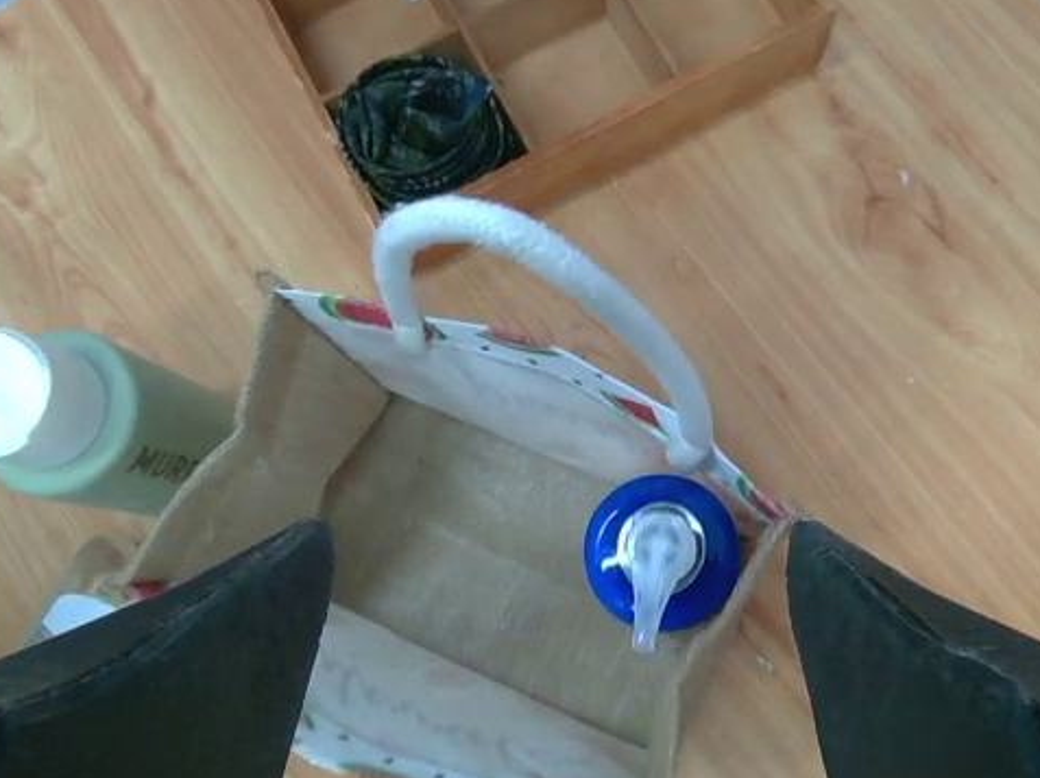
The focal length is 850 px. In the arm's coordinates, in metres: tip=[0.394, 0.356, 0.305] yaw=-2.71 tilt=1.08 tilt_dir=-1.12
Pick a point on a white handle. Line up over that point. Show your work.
White handle: at (452, 219)
Where the gripper would land: (595, 581)
Offset right in the image ~ -0.026 m
Offset up in the image ~ 0.075 m
Image right, in the arm's axes = (cos(yaw), sin(yaw)) = (cos(-2.71), sin(-2.71)) = (-0.908, -0.418)
Image up, in the arm's axes = (-sin(yaw), cos(yaw)) = (0.418, -0.908)
Move = offset right * image right + offset up * image up = -0.026 * (-0.908, -0.418) + 0.075 * (0.418, -0.908) = (0.055, -0.057) m
Goal = tip + move = (0.394, 0.356) + (0.055, -0.057) = (0.449, 0.299) m
Distance to move = sqrt(0.055**2 + (-0.057)**2) = 0.079 m
Lined up before moving (within 0.02 m)? 0.079 >= 0.02, so no
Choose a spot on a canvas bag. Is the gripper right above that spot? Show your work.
Canvas bag: at (456, 447)
Where the gripper would land: (595, 581)
Offset right in the image ~ -0.078 m
Offset up in the image ~ 0.076 m
Image right, in the arm's axes = (cos(yaw), sin(yaw)) = (cos(-2.71), sin(-2.71)) = (-0.908, -0.418)
Image up, in the arm's axes = (-sin(yaw), cos(yaw)) = (0.418, -0.908)
Move = offset right * image right + offset up * image up = -0.078 * (-0.908, -0.418) + 0.076 * (0.418, -0.908) = (0.103, -0.036) m
Goal = tip + move = (0.394, 0.356) + (0.103, -0.036) = (0.497, 0.320) m
Distance to move = sqrt(0.103**2 + (-0.036)**2) = 0.109 m
Lined up (within 0.02 m)? 0.109 >= 0.02, so no
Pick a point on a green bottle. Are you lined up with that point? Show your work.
Green bottle: at (68, 417)
Where the gripper would land: (595, 581)
Offset right in the image ~ -0.196 m
Offset up in the image ~ 0.060 m
Image right, in the arm's axes = (cos(yaw), sin(yaw)) = (cos(-2.71), sin(-2.71)) = (-0.908, -0.418)
Image up, in the arm's axes = (-sin(yaw), cos(yaw)) = (0.418, -0.908)
Move = offset right * image right + offset up * image up = -0.196 * (-0.908, -0.418) + 0.060 * (0.418, -0.908) = (0.203, 0.027) m
Goal = tip + move = (0.394, 0.356) + (0.203, 0.027) = (0.597, 0.383) m
Distance to move = sqrt(0.203**2 + 0.027**2) = 0.205 m
Lined up (within 0.02 m)? 0.205 >= 0.02, so no
